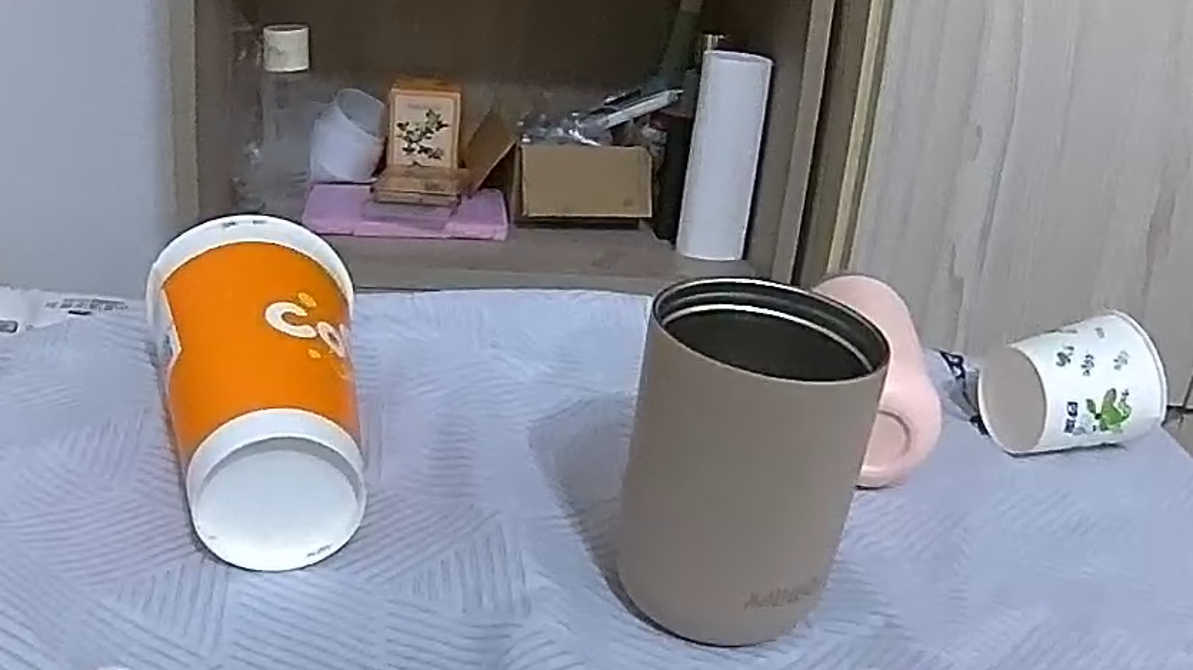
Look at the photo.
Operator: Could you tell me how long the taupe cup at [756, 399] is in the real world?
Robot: At full length, the taupe cup at [756, 399] measures close to 117 mm.
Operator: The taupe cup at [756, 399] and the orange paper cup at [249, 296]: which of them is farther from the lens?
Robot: Comparing how far the taupe cup at [756, 399] and the orange paper cup at [249, 296] are from the camera, the farther is the orange paper cup.
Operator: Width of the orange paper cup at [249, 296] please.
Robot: Measured across, the orange paper cup at [249, 296] comes to 66 mm.
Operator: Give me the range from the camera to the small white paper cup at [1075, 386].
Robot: The depth of the small white paper cup at [1075, 386] is 432 mm.
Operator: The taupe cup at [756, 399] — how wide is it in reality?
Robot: A gripper closing on the taupe cup at [756, 399] needs an opening of about 69 mm.
